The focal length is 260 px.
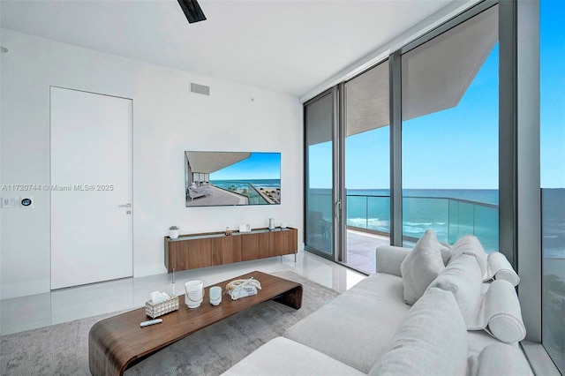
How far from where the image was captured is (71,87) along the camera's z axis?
3.29 meters

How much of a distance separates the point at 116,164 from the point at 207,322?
2.82 meters

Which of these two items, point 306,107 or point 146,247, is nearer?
point 146,247

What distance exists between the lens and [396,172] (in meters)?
3.16

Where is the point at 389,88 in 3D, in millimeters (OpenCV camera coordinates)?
(1314, -1216, 3215)

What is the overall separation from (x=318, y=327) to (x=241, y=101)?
384 centimetres

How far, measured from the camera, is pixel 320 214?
15.5ft

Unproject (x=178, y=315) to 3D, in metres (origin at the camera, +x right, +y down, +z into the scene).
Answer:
(-0.73, 0.89, 1.84)

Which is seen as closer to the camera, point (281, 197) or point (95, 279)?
point (95, 279)

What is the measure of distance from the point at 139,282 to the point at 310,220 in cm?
294

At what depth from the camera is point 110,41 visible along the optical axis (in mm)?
3168

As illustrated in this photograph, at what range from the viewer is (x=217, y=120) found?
4277mm

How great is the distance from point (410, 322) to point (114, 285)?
12.0ft

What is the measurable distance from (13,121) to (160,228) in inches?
80.1

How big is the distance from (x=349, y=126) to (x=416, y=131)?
1.30 meters

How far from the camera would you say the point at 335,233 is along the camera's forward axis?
4309mm

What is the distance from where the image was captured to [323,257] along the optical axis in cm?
458

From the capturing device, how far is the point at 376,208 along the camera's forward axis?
4062mm

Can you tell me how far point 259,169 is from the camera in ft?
14.5

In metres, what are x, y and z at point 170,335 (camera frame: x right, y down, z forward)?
(-0.67, 0.89, 1.57)

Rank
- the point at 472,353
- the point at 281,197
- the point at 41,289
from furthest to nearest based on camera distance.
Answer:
the point at 281,197 → the point at 41,289 → the point at 472,353

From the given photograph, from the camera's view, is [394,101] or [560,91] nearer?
[560,91]

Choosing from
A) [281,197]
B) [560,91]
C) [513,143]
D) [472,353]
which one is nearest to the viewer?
[472,353]
